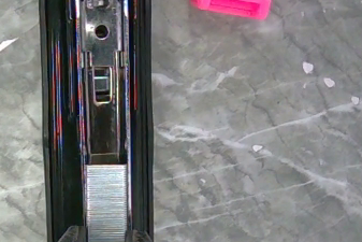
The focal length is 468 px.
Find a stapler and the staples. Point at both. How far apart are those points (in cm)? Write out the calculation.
Stapler: at (99, 86), depth ~ 13.9 cm
Staples: at (106, 217), depth ~ 14.6 cm
Offset across the image ~ 4.0 cm
Depth offset = 14.6 - 13.9 = 0.7 cm
Total distance = sqrt(offset across the image**2 + depth offset**2) = sqrt(4.0**2 + 0.7**2) = 4.1 cm
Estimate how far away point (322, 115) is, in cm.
18.1
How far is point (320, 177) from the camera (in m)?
0.19
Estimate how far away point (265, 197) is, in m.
0.19
